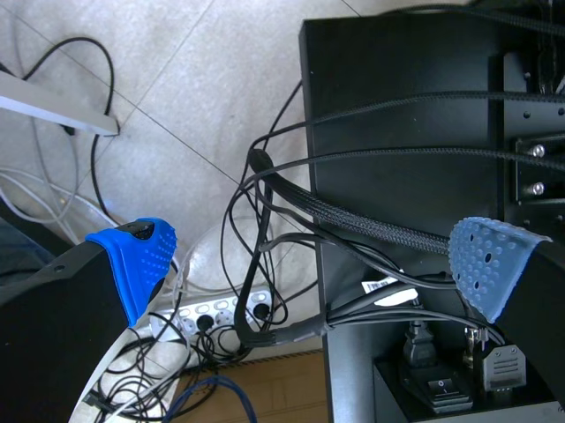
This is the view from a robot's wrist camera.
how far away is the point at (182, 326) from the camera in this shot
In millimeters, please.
792 mm.
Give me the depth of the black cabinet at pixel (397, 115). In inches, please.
11.1 in.
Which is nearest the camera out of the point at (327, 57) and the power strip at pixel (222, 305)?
The point at (327, 57).
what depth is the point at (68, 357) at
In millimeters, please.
73 mm.
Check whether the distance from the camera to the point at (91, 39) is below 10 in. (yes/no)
No.
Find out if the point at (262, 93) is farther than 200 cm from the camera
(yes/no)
No.
